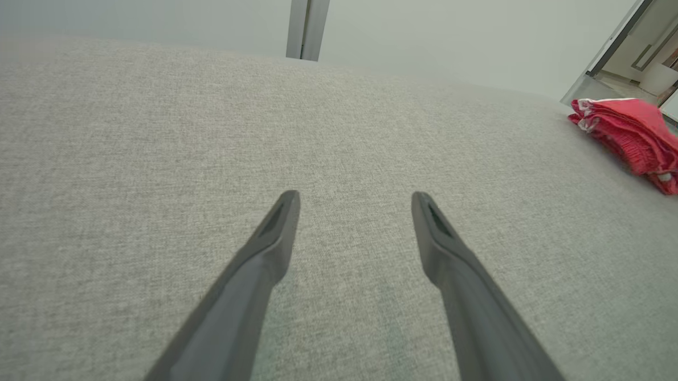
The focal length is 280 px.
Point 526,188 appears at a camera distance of 9.2 inches.
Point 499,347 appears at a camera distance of 2.1 inches.
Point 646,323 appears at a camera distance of 6.7 inches.
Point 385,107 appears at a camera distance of 10.8 inches.
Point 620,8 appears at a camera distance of 31.0 inches.
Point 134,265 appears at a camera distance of 4.7 inches.
